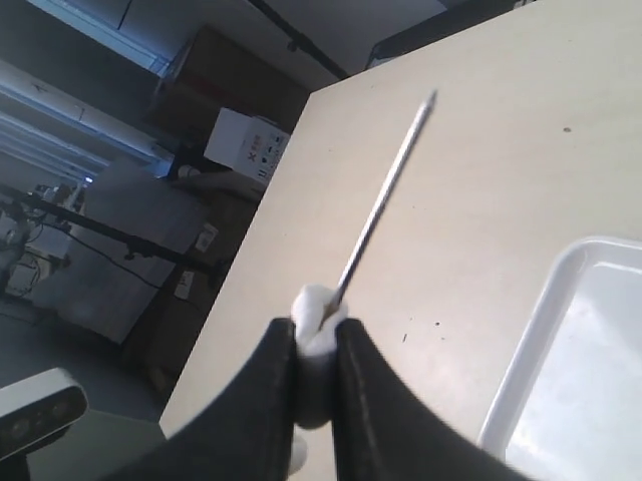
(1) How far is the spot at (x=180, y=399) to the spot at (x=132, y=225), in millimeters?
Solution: I get 1182 millimeters.
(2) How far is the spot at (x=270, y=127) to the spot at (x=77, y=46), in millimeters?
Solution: I get 1090 millimeters.
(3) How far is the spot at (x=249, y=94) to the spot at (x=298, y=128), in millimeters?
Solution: I get 1015 millimeters.
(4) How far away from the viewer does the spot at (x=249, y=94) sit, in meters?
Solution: 1.933 meters, roughly.
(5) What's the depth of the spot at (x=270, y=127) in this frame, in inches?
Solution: Estimated at 71.9 inches.
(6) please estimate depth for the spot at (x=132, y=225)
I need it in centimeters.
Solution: It's about 193.2 centimeters away.
